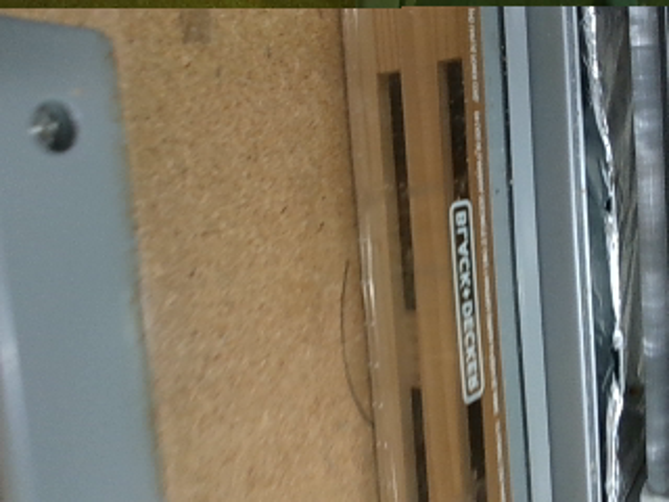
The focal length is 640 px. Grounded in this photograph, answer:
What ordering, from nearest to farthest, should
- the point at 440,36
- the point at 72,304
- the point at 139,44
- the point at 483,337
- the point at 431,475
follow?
the point at 72,304
the point at 139,44
the point at 483,337
the point at 440,36
the point at 431,475

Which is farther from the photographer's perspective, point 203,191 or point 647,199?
point 647,199

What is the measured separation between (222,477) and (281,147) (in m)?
0.108

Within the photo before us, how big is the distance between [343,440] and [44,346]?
0.580 feet

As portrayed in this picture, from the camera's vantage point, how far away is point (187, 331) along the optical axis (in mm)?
186

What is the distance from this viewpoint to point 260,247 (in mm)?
210

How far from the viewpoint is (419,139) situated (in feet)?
0.770

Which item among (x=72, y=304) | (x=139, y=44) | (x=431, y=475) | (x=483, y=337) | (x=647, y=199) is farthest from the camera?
(x=647, y=199)

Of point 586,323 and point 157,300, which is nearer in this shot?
point 157,300

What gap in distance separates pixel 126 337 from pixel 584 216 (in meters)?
0.167

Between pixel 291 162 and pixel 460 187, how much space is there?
0.060m

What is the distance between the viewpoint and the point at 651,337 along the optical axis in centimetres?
31.6

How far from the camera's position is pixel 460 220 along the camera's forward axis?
0.630ft

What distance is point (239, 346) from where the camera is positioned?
20.2 cm

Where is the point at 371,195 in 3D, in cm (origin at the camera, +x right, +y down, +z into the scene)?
(1.0, -2.1, 24.8)

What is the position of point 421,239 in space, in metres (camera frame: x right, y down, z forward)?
(0.029, -0.003, 0.240)

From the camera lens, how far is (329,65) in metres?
0.238

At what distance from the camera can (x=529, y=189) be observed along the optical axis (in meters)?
0.214

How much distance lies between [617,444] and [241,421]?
0.134 metres

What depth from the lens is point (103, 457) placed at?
92 millimetres

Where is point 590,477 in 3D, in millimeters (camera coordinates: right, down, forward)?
(86, 81, 226)

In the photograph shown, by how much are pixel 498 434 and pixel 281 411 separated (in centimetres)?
7.2
